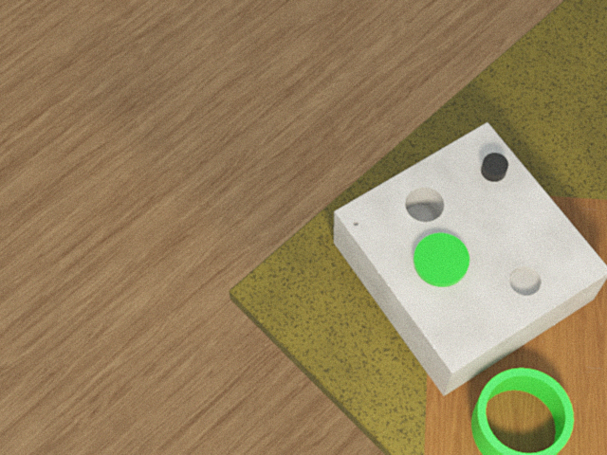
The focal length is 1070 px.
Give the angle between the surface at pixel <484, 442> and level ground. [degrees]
89°

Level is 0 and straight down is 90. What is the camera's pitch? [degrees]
65°

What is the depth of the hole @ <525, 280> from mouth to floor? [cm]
1.2 centimeters

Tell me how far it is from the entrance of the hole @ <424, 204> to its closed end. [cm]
4.0 centimeters

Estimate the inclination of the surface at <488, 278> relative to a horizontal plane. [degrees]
0°

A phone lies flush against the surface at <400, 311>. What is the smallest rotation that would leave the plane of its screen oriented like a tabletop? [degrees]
89°

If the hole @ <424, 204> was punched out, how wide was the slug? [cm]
4.0 centimeters

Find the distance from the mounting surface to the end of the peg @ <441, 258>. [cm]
0.9 centimeters

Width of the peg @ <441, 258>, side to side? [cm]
5.5 centimeters

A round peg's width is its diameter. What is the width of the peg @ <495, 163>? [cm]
2.7 centimeters

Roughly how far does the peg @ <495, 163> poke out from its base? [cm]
1.5 centimeters

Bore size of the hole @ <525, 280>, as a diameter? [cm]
3.1 centimeters

